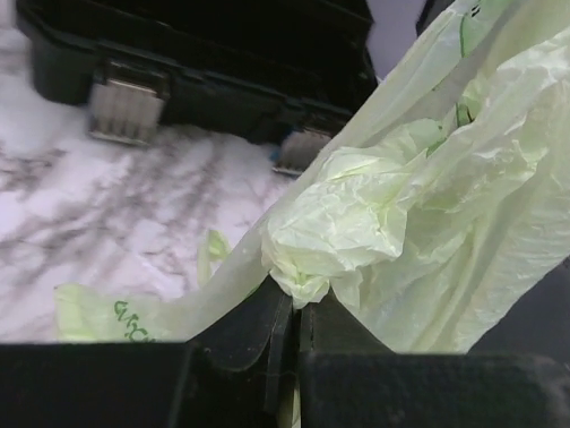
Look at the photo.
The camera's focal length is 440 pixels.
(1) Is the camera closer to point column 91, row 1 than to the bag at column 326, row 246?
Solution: nope
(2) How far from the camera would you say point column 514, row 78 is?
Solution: 5.0 inches
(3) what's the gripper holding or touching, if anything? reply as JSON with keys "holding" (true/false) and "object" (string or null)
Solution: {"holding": true, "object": "pale green plastic bag"}
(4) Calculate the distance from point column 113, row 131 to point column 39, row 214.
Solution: 4.6 inches
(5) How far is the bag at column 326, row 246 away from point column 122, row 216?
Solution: 15.5 inches
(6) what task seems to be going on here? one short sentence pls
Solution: The gripper seems to be picking up or moving a thin plastic bag.
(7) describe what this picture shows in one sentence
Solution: A dark gripper pinches a crumpled, translucent pale green plastic bag above a white and grey marble-patterned surface, with a black case with metallic-looking latches behind it.
